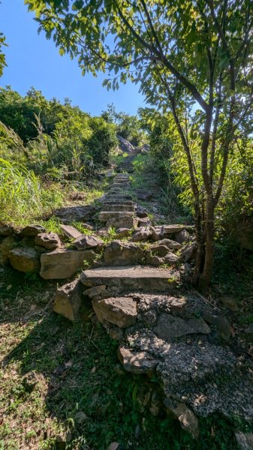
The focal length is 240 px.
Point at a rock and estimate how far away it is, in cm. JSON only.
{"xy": [133, 278], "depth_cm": 213.5}
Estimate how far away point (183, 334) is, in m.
1.866
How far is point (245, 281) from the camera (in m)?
2.244
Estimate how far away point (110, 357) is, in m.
1.864
